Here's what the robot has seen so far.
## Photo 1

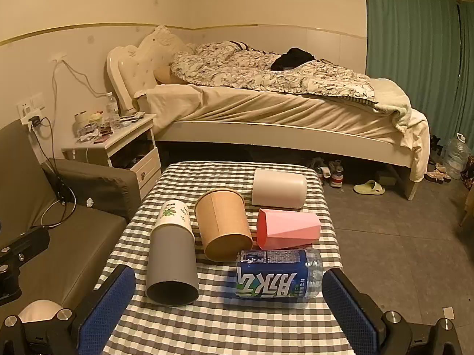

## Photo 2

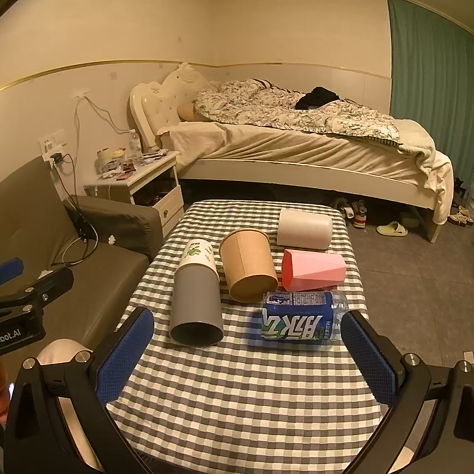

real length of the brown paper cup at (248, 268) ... 11.6 centimeters
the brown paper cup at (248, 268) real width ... 7.2 centimeters
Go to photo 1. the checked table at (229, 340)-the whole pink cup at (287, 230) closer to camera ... the checked table
